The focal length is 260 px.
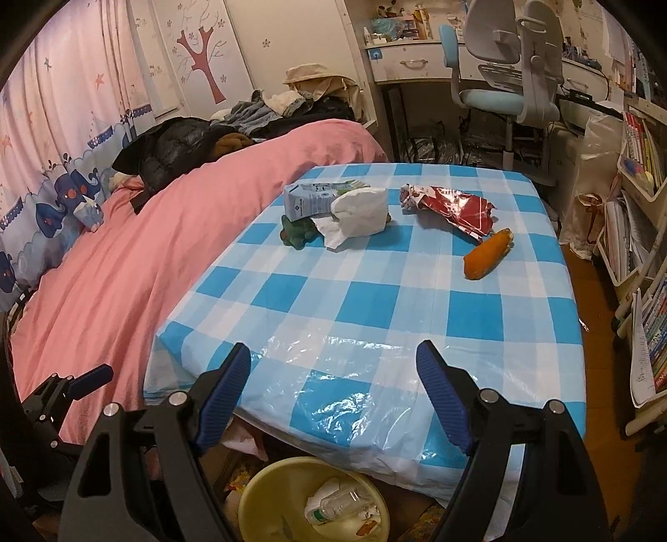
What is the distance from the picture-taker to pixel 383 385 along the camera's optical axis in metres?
0.19

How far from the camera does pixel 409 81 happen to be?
872mm

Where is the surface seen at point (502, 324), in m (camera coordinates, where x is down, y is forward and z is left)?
(0.040, 0.194, -0.153)

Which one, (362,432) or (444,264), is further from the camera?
(444,264)

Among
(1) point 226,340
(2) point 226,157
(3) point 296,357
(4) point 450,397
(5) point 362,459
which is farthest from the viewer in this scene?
(2) point 226,157

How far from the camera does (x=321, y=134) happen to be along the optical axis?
68.0 cm

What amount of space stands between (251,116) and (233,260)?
0.93m

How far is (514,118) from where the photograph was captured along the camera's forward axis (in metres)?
0.56

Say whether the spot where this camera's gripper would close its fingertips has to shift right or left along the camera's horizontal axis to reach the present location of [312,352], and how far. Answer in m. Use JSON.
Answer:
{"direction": "left", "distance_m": 0.021}

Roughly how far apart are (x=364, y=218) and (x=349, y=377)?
19.9cm

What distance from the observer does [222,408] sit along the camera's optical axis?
8.0cm

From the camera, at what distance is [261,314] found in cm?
27.8

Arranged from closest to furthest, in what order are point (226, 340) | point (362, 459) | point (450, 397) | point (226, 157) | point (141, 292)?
point (450, 397) < point (362, 459) < point (226, 340) < point (141, 292) < point (226, 157)

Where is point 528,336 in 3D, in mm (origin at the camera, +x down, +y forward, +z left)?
(50, 176, -173)

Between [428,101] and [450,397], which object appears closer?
[450,397]

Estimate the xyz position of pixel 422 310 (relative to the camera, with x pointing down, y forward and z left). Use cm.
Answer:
(2.9, 23.3, -8.4)

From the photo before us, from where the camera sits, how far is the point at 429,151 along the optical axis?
49.44 inches

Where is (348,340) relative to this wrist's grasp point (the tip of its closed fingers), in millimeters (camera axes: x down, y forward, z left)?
(18, 101, -12)

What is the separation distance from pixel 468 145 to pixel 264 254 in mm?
1386

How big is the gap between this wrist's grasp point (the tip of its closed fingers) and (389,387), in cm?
8.5

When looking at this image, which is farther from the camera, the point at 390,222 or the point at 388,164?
the point at 388,164

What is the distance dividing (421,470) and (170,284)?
16.22 inches

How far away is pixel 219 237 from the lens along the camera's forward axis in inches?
16.54

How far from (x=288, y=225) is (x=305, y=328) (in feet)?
0.55

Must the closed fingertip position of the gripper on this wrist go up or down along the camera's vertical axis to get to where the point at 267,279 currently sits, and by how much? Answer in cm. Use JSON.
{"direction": "up", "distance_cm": 3.7}

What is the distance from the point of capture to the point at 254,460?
46.8cm

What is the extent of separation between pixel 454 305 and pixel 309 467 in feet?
1.14
